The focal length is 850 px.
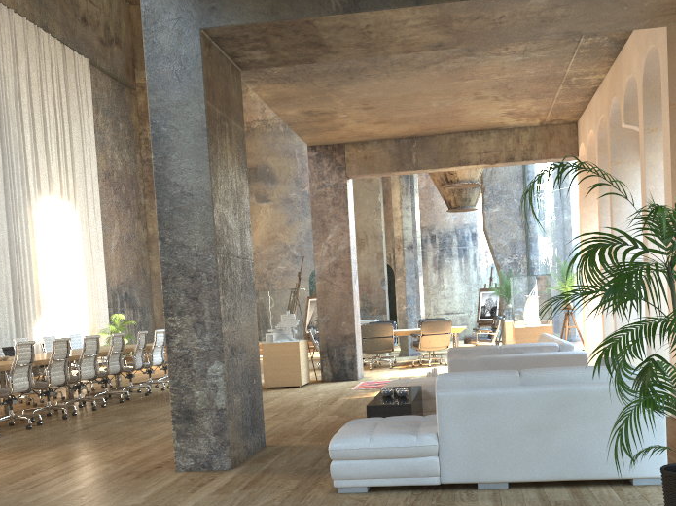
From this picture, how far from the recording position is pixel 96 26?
26.5 metres

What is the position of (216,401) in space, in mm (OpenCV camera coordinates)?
(-918, 1119, 6365)

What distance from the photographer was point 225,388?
20.9 ft

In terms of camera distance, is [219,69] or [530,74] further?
[530,74]

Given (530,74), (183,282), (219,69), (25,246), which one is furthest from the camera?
(25,246)

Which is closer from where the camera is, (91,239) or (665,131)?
(665,131)

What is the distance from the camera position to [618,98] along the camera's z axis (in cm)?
1044

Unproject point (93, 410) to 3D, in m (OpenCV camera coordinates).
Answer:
(-3.32, 2.13, 11.46)

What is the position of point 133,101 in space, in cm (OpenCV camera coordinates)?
(-665, -486, 2889)

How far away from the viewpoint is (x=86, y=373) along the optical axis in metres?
11.6

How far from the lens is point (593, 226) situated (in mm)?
13556

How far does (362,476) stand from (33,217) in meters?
17.6

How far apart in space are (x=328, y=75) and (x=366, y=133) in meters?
3.41

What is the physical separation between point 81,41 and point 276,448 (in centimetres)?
2070

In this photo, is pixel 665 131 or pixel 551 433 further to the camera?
pixel 665 131

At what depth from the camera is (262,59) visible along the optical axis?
24.2 ft

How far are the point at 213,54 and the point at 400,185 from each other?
531 inches

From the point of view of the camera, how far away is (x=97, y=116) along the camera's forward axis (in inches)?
1020

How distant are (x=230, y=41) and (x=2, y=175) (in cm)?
1464

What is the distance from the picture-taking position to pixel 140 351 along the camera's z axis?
13582 millimetres

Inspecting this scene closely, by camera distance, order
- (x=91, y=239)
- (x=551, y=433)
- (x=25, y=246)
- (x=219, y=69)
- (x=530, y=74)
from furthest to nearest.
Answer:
(x=91, y=239)
(x=25, y=246)
(x=530, y=74)
(x=219, y=69)
(x=551, y=433)

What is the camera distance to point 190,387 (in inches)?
252

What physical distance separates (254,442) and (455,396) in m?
2.46
